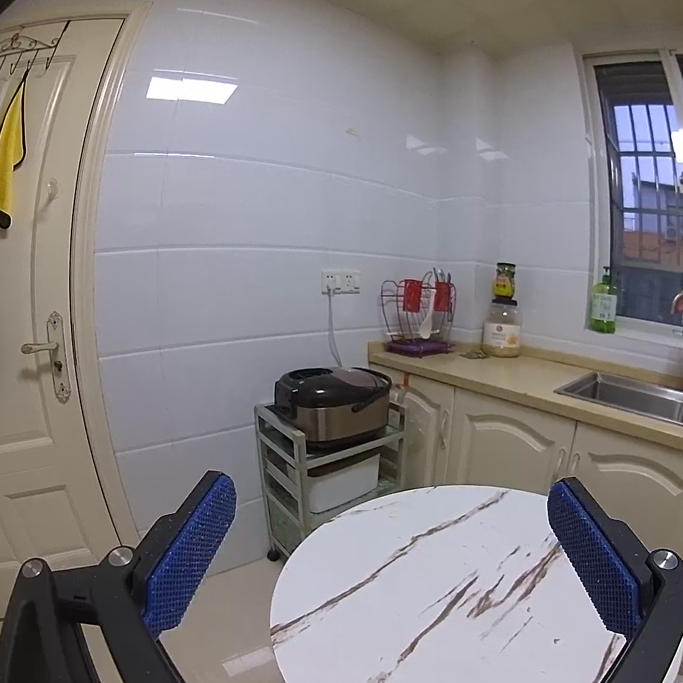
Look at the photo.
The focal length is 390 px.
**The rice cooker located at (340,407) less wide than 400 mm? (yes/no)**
yes

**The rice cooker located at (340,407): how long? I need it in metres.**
0.384 m

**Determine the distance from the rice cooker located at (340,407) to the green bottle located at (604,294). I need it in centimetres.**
113.9 cm

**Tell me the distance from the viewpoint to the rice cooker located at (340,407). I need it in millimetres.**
1179 mm

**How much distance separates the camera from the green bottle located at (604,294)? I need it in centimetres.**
139.5 cm

